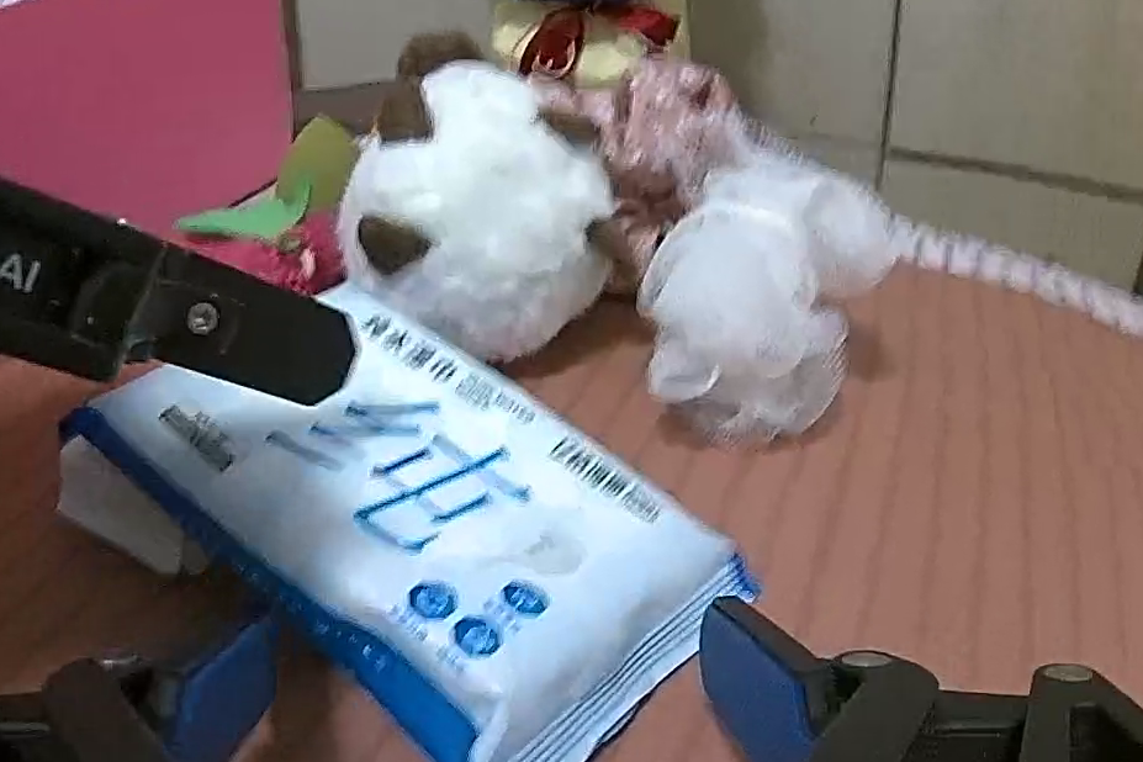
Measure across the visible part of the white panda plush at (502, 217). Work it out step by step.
Physical span ≈ 7.4 cm
Opposite edges: (372, 136), (606, 282)
Span in pixels = √((606 - 372)² + (282 - 136)²) = 276 px
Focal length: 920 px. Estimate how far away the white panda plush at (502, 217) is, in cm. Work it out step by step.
Depth = focal length · physical span / span in pixels = 920 · 7.4 / 276 = 24.7 cm
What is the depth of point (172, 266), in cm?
11.3
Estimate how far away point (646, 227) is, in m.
0.269
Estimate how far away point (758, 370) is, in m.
0.207
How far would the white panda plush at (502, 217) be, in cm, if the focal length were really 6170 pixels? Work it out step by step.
Depth = focal length · physical span / span in pixels = 6170 · 7.4 / 276 = 165.4 cm
